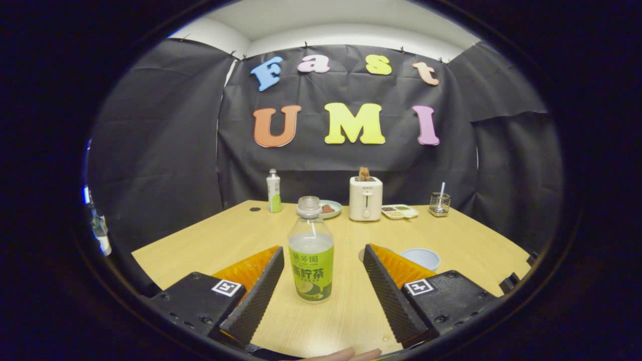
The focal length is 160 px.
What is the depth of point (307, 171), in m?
0.873
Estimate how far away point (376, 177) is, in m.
0.844
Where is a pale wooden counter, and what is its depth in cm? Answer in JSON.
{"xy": [225, 235], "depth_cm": 42.2}
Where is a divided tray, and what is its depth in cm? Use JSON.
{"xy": [399, 211], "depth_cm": 61.9}
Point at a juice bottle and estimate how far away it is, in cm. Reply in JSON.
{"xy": [311, 250], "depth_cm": 17.1}
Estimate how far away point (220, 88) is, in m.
0.769
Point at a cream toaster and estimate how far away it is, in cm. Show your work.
Pixel: (365, 198)
Endpoints: (349, 198), (381, 198)
Size in the image = 381 - 349 = 32 px
True size ≈ 11.9 cm
Distance = focal length × true size / size in the image = 160 × 11.9 / 32 = 59.5 cm
